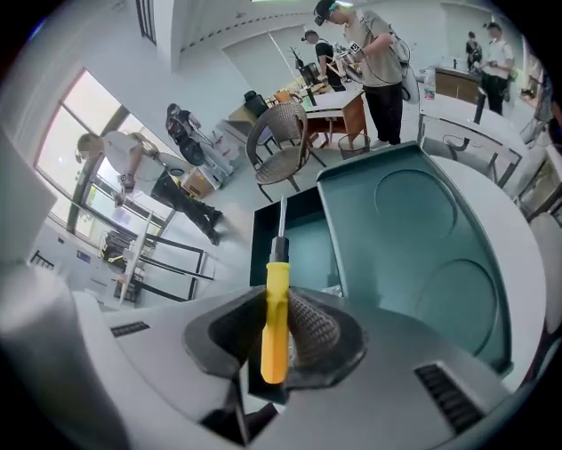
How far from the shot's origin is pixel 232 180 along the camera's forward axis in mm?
2262

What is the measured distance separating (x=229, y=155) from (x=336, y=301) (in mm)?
3334

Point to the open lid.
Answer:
(416, 255)

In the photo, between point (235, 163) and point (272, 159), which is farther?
point (235, 163)

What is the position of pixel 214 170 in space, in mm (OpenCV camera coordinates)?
(-1298, -1071, 2363)

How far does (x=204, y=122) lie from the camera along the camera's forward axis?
2.402 metres

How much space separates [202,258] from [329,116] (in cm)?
211.2

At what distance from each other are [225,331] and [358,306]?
0.078 m

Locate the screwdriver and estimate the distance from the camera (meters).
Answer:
(276, 309), 0.099 meters

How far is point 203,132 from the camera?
249.9 centimetres

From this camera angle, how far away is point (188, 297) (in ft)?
4.219

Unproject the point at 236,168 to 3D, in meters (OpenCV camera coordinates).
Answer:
(-0.862, -1.108, 2.443)

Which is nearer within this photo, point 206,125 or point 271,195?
point 271,195

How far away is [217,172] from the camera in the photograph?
2406 millimetres

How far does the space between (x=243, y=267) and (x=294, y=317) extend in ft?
3.878

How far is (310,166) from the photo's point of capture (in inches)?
52.15

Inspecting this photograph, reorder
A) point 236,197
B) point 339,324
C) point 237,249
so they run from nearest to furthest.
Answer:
point 339,324 < point 237,249 < point 236,197

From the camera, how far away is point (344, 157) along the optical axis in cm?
95.3

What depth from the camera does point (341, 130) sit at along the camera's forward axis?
1164 mm
